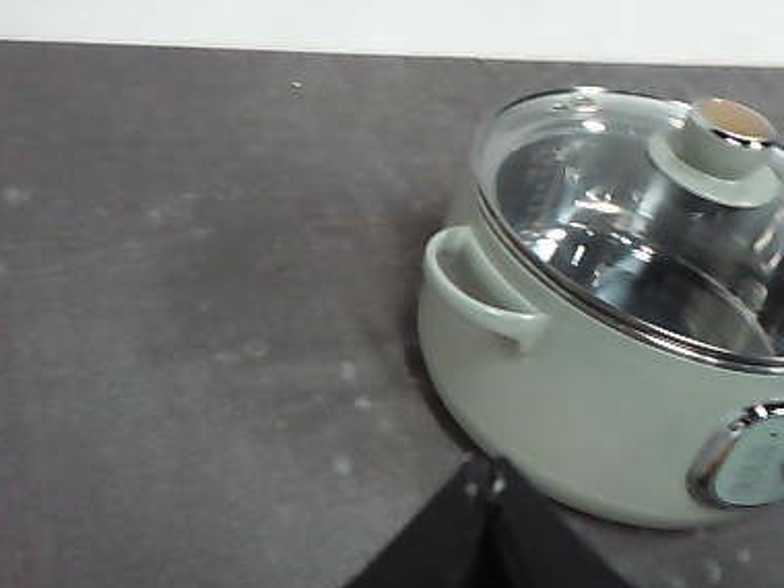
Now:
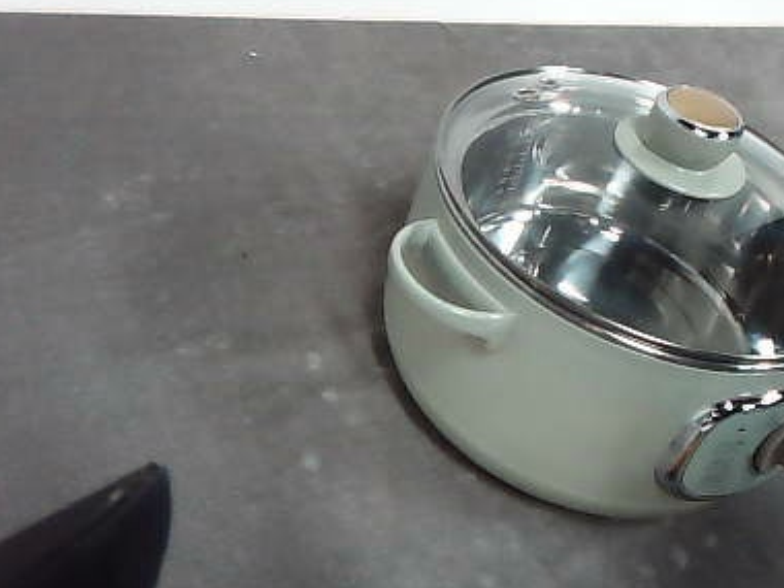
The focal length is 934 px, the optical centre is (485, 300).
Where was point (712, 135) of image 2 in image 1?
[744, 143]
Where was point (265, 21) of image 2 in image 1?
[307, 54]
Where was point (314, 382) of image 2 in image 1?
[347, 390]
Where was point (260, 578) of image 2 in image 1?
[291, 576]
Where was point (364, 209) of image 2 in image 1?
[399, 228]
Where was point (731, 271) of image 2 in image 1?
[762, 289]
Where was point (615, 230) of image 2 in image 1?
[646, 249]
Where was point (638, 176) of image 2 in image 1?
[671, 189]
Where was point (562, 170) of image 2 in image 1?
[593, 191]
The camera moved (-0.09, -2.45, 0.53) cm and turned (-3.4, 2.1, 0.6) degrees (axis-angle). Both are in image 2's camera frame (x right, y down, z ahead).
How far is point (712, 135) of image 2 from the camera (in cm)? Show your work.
Match in image 1: (744, 143)
Lens distortion: small
With the camera's turn undone = (744, 143) rotated by (3.4, -2.1, -0.6) degrees = (708, 85)
Disparity in y = 85 - 135 = -50 px
Pixels from centre = 85 - 300 = -215 px
Depth = (focal length * move down - pixels from centre * move ahead) / disparity = (934 * (-2.45) - (-215) * 0.53) / (-50) = (-2288.3 - (-113.95)) / (-50) = -2174.35 / (-50) = 43.5 cm
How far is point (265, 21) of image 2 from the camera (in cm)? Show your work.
Match in image 1: (307, 54)
Lens distortion: small
With the camera's turn undone = (307, 54) rotated by (3.4, -2.1, -0.6) degrees = (265, -6)
Disparity in y = -6 - 21 = -27 px
Pixels from centre = -6 - 300 = -306 px
Depth = (focal length * move down - pixels from centre * move ahead) / disparity = (934 * (-2.45) - (-306) * 0.53) / (-27) = (-2288.3 - (-162.18)) / (-27) = -2126.12 / (-27) = 78.7 cm
